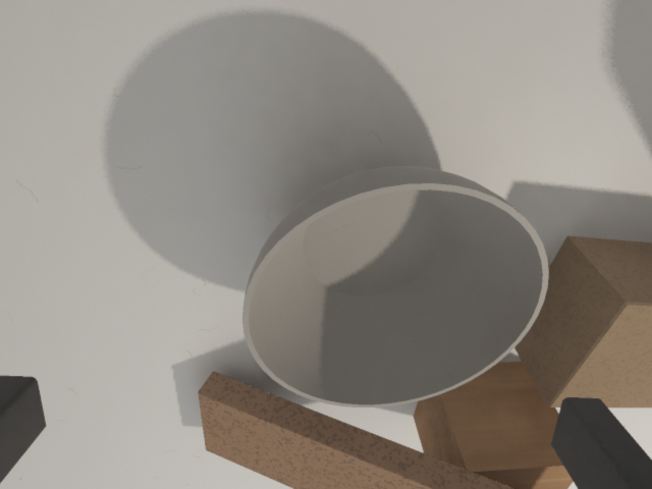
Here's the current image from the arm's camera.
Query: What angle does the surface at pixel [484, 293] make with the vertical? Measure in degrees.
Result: 27°.
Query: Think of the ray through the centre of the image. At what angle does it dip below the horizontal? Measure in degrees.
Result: 52°.
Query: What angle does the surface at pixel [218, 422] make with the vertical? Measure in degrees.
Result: 63°.
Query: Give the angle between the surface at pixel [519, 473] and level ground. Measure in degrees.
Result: 2°.
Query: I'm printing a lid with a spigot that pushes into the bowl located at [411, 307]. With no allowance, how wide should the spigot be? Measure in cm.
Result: 10 cm.
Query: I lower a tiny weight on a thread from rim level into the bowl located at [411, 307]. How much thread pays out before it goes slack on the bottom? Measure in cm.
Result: 4 cm.
